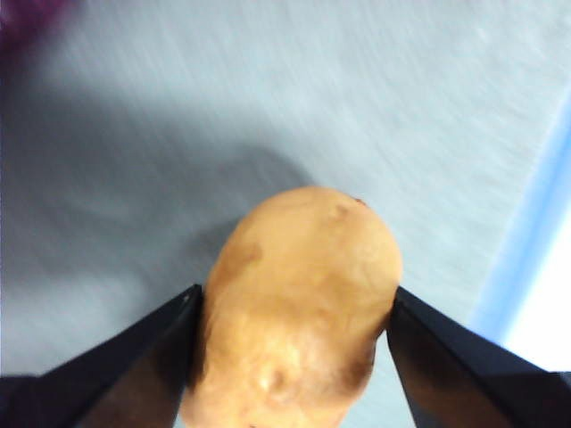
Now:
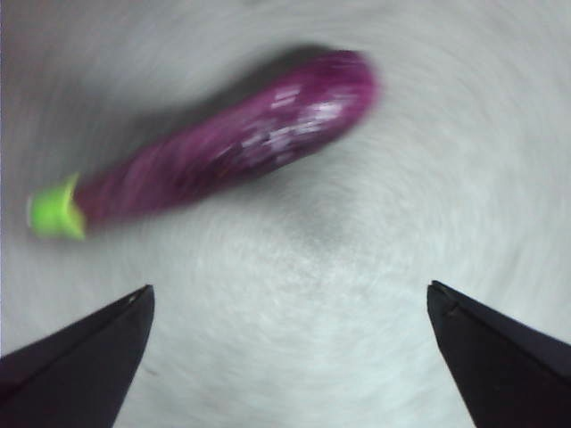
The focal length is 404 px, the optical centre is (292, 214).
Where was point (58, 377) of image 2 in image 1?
on the gripper
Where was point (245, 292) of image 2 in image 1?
out of view
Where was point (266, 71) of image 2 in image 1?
out of view
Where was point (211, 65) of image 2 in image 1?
out of view
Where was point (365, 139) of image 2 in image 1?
[118, 71]
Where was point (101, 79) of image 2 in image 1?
out of view
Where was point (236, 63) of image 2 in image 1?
out of view
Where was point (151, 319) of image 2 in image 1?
on the gripper
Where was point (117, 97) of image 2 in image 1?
out of view
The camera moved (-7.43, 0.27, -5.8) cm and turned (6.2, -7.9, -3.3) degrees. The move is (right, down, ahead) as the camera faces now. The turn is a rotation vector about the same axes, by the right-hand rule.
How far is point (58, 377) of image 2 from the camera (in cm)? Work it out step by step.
Match in image 1: it moves with the camera, so can't triangulate
Depth ≈ 8.5 cm
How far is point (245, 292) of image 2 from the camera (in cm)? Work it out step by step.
Match in image 1: out of view, so can't triangulate
Depth ≈ 21.8 cm
